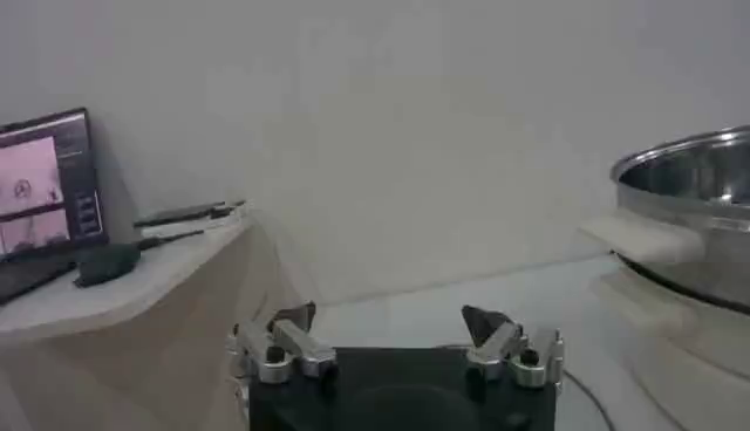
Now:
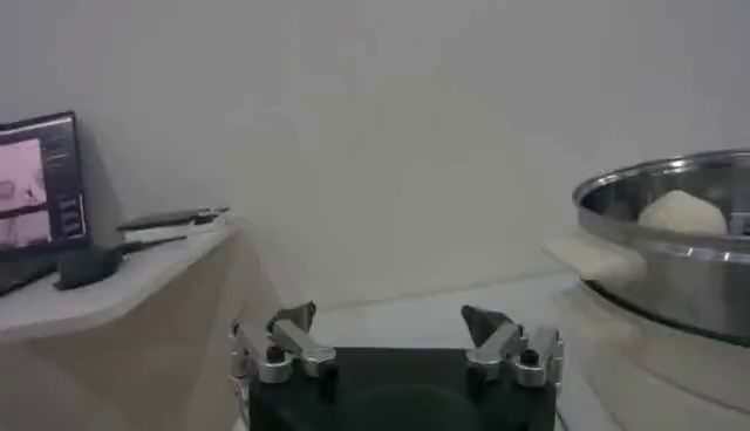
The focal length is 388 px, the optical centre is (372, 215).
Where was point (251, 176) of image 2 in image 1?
[265, 167]
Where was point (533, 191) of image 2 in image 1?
[558, 173]
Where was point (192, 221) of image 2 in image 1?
[209, 216]
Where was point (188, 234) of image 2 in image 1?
[205, 229]
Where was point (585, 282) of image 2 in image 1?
[629, 266]
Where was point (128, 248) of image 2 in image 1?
[146, 244]
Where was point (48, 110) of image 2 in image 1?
[60, 108]
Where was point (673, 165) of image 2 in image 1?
[722, 138]
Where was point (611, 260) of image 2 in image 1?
[660, 240]
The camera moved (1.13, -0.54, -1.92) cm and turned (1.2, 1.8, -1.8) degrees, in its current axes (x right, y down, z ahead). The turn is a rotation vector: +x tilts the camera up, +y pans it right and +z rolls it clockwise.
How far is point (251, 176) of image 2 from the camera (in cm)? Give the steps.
Same point in image 1: (265, 167)
Lens distortion: small
Without the rotation = (265, 167) rotated by (-1.2, -1.8, 1.8) degrees = (253, 171)
Shift in y = 171 - 176 = -5 px, too small to triangulate
Depth ≈ 70.9 cm
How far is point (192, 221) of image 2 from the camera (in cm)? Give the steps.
Same point in image 1: (209, 216)
Lens distortion: small
Without the rotation = (209, 216) rotated by (-1.2, -1.8, 1.8) degrees = (194, 219)
Shift in x = 194 - 192 = 2 px, too small to triangulate
Depth ≈ 66.1 cm
